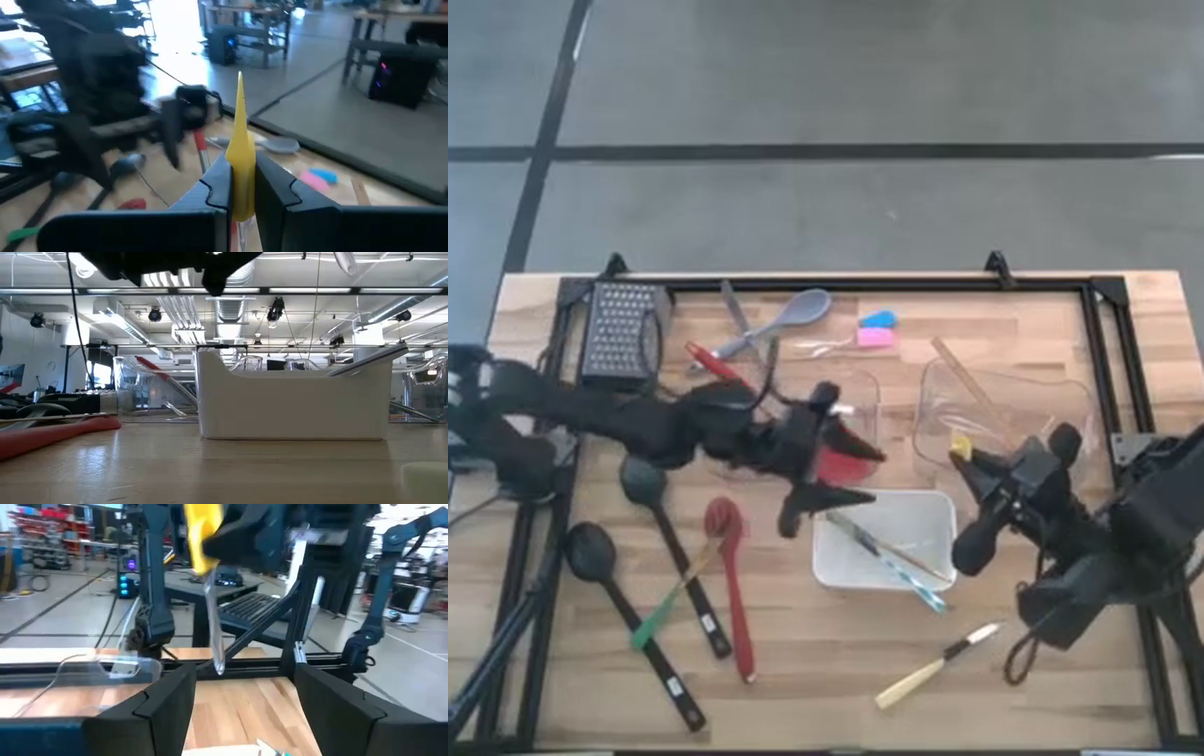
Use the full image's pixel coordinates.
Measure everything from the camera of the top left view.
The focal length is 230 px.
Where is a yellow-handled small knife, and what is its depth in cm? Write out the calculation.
Location: (241, 165)
Edge pixels: (227, 147), (255, 147)
Apparent size = 255 − 227 = 28 px
Physical size ≈ 1.2 cm
Distance from the camera = focal length × physical size ÷ apparent size = 230 × 1.2 ÷ 28 = 9.9 cm
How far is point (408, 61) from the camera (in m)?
2.17
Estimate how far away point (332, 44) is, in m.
4.28
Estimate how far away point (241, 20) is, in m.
3.54
